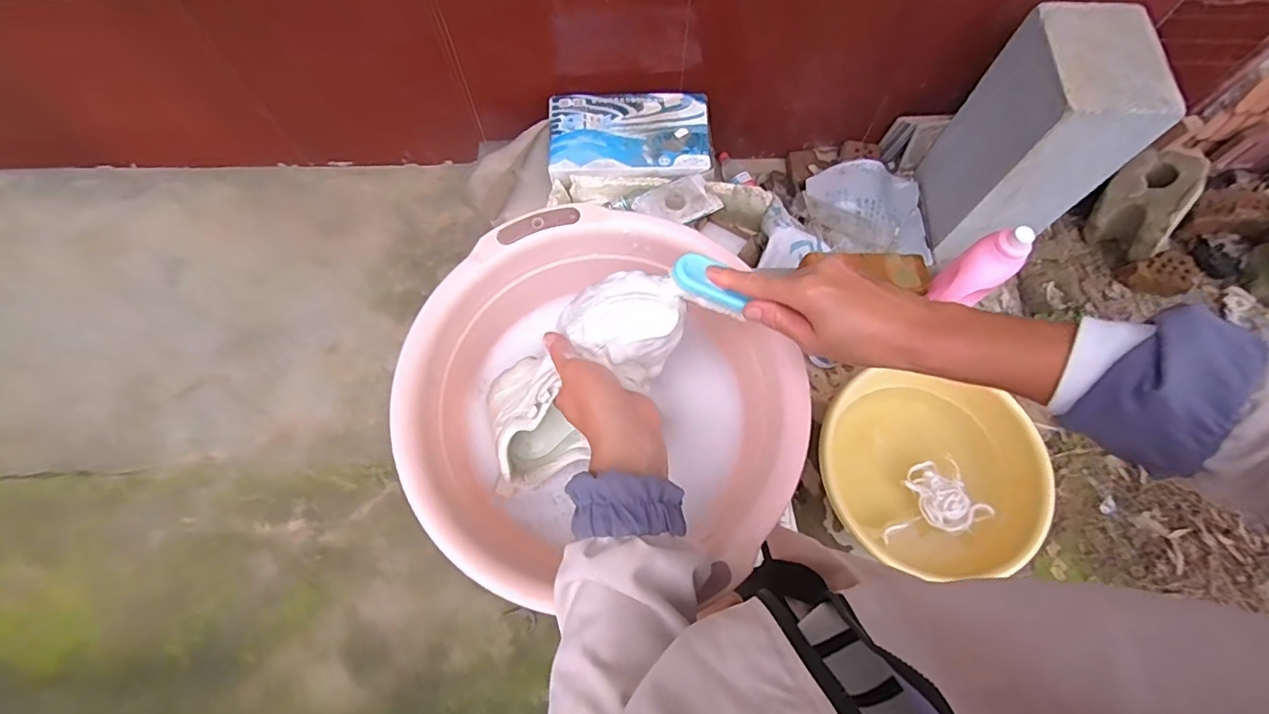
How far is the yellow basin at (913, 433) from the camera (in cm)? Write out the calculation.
Edge pixels: (820, 475), (1053, 475)
True size: about 40.7 cm
Size in the image = 1053 - 820 = 233 px
Focal length: about 540 px
Depth = focal length * true size / size in the image = 540 * 40.7 / 233 = 94.3 cm
